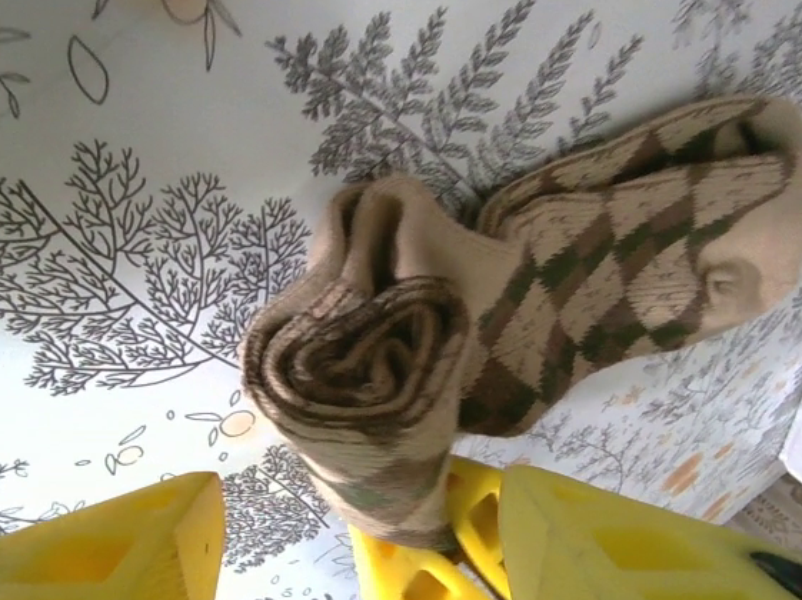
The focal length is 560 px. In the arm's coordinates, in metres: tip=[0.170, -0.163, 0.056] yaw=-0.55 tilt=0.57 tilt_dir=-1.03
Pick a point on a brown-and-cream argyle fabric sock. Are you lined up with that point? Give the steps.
Brown-and-cream argyle fabric sock: pixel (425, 329)
Where the gripper would land: (328, 443)
Gap right in the picture ≈ 0.025 m
Gap up in the picture ≈ 0.012 m
Picture right, in the arm's axes = (cos(yaw), sin(yaw)) = (cos(-0.55), sin(-0.55)) = (0.853, -0.523)
Picture up, in the arm's axes = (-sin(yaw), cos(yaw)) = (0.523, 0.853)
Move = gap right × picture right + gap up × picture up = 0.025 × (0.853, -0.523) + 0.012 × (0.523, 0.853) = (0.028, -0.003) m
New position = tip + move = (0.170, -0.163) + (0.028, -0.003) = (0.198, -0.166) m
Distance to move = √(0.028² + (-0.003)²) = 0.028 m
Lined up (within 0.02 m)? 0.028 ≥ 0.02, so no
